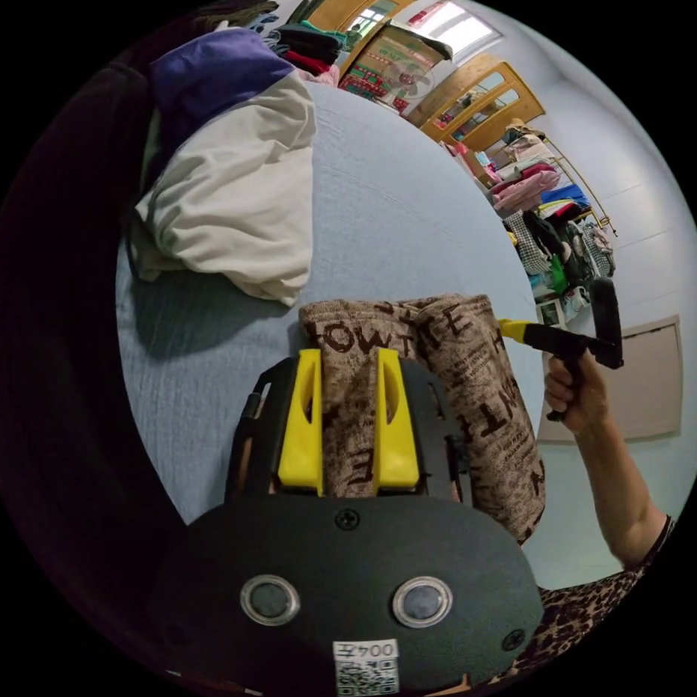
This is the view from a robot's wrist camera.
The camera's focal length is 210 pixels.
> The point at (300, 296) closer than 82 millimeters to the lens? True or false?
False
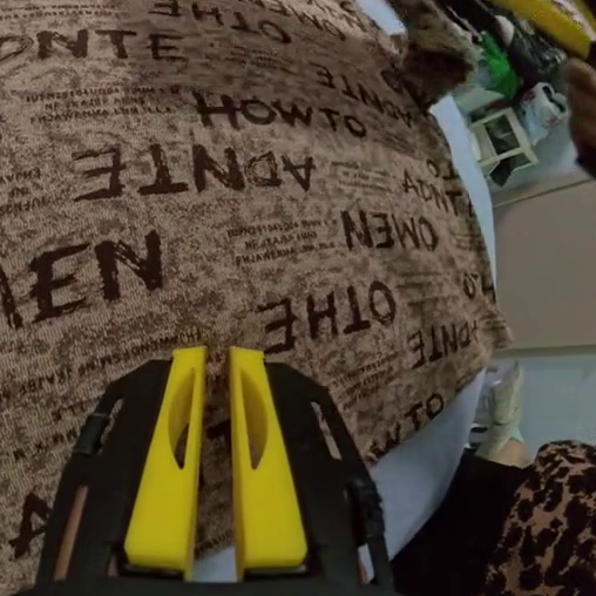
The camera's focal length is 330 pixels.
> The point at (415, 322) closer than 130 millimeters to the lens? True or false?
False
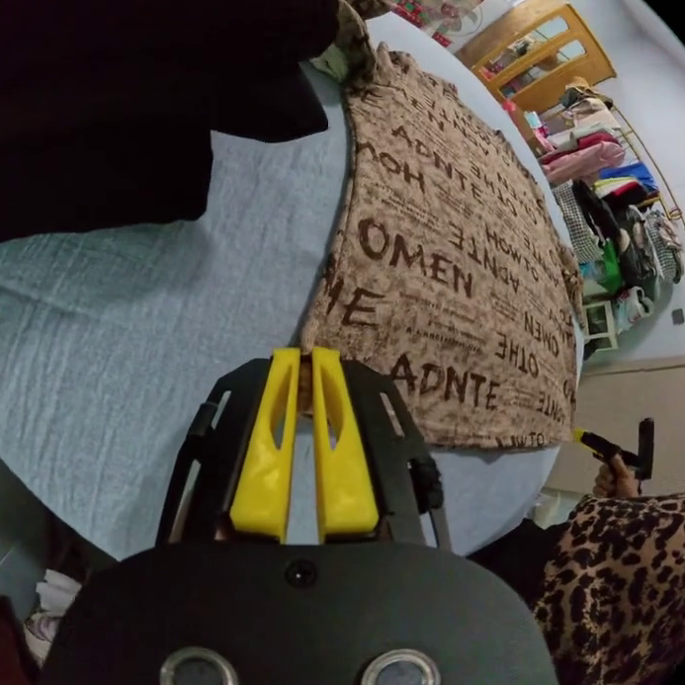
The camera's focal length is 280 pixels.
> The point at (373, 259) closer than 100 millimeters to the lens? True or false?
False
